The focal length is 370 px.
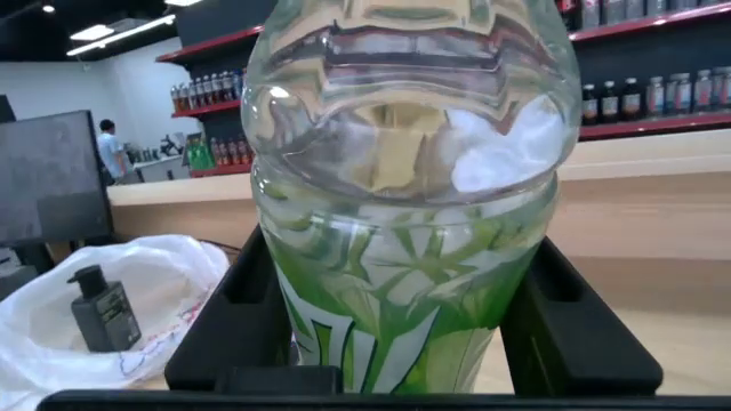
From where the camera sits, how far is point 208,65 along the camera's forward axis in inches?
98.79

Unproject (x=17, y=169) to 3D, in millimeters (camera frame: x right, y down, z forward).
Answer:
(-795, -80, 854)

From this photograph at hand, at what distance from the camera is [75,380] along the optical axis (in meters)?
0.47

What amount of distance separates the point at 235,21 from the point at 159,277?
2138 millimetres

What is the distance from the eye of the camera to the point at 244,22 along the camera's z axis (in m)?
2.31

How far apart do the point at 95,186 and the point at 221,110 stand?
182.0 centimetres

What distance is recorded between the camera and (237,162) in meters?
2.59

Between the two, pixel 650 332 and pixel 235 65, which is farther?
pixel 235 65

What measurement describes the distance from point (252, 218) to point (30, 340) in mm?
412

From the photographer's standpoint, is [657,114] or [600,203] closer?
[600,203]

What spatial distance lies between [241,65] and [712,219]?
243.8 cm

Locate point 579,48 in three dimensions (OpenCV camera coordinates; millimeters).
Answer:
(1013, -734, 1750)

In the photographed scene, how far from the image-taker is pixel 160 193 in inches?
32.26

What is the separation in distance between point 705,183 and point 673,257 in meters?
0.11

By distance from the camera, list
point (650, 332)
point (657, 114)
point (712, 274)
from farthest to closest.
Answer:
point (657, 114), point (712, 274), point (650, 332)

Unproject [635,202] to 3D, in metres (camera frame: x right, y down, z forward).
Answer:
(0.377, -0.002, 0.517)

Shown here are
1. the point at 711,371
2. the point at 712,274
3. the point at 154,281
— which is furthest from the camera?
the point at 154,281

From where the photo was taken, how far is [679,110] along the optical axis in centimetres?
159.7

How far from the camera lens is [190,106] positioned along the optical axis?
2458 millimetres

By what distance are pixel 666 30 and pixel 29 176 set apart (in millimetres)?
2337

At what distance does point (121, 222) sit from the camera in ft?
3.33

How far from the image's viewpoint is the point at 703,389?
33.8cm

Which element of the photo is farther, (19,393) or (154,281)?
(154,281)
